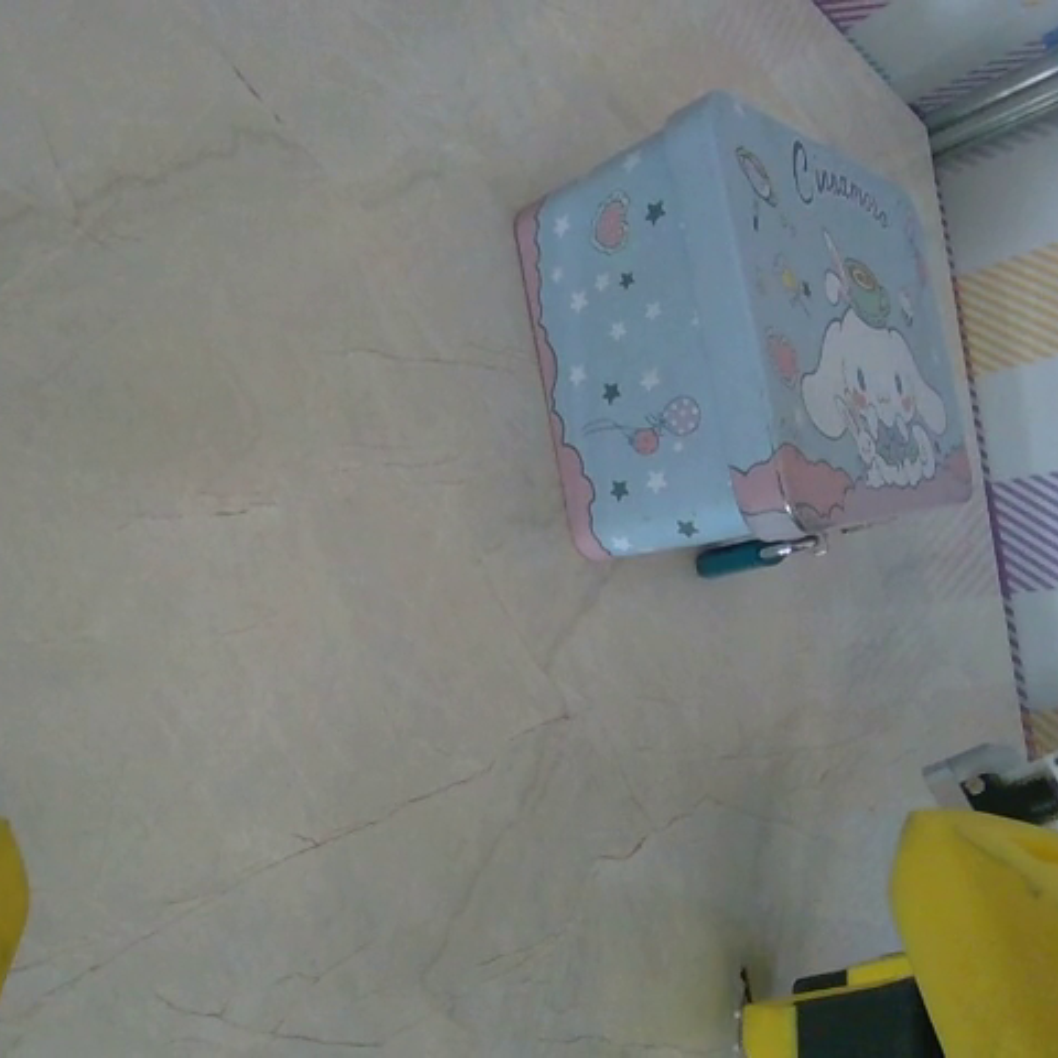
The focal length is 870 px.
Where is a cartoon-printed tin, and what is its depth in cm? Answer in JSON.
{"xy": [737, 320], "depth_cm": 23.5}
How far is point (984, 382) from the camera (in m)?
0.691
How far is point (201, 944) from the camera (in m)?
0.180
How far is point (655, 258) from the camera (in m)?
0.252
